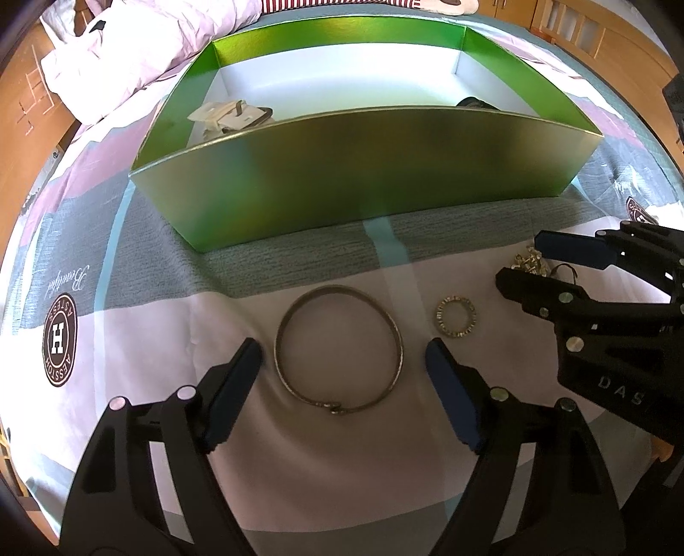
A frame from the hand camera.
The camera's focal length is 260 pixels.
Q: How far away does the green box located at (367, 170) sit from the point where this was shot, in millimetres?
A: 111 millimetres
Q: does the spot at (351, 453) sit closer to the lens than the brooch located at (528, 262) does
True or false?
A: true
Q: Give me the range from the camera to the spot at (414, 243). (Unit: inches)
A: 5.5 inches
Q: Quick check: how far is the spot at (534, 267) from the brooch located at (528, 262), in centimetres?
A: 0.5 centimetres
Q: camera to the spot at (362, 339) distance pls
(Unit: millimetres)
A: 119 millimetres
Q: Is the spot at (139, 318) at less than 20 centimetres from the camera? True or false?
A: true
